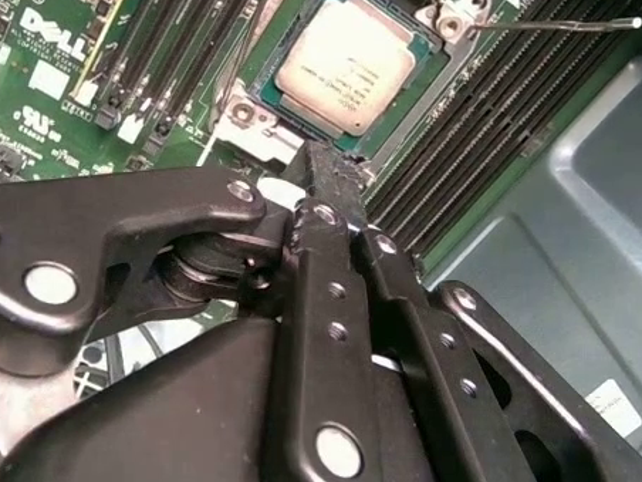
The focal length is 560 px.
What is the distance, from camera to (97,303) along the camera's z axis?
7.1cm

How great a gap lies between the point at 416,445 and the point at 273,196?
0.069 metres

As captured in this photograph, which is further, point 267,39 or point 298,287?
point 267,39

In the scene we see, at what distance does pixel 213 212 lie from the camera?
10.2 cm

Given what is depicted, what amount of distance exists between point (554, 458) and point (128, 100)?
18.2cm

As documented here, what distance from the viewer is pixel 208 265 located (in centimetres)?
10.9

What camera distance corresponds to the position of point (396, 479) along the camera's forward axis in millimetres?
74

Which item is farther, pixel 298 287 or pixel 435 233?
pixel 435 233

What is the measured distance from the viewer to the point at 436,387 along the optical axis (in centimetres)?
8.6

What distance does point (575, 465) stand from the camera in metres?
0.098

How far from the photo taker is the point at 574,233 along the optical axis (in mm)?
204

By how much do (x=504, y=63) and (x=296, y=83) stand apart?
0.081 m

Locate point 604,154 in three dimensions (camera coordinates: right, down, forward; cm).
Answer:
(10.7, -3.3, 21.8)

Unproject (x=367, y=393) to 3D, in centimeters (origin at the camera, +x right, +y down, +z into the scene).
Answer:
(0.6, 2.0, 7.5)

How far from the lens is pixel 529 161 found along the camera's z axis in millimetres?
240

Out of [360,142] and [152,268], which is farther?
[360,142]

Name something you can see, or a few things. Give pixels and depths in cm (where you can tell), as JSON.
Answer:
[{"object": "cpu", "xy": [351, 63], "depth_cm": 20.7}, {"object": "thin wire locking lever", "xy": [567, 26]}]

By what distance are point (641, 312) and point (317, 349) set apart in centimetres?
12.8
